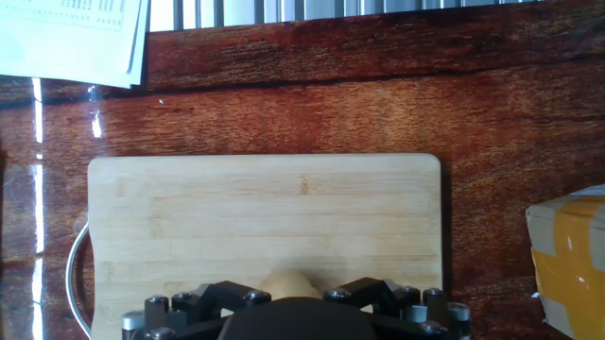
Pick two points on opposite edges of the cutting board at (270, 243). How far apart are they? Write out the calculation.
Actual size ≈ 32.8 cm
Edges: (93, 248), (439, 240)
Apparent size = √((439 − 93)² + (248 − 240)²) = 346 px
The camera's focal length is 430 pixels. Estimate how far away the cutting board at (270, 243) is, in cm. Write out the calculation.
Depth = focal length × actual size ÷ apparent size = 430 × 32.8 ÷ 346 = 40.8 cm
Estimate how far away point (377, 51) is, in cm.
42.6
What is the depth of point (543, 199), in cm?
42.9
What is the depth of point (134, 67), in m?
0.418
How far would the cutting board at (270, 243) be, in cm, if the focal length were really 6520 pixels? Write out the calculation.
Depth = focal length × actual size ÷ apparent size = 6520 × 32.8 ÷ 346 = 618.1 cm
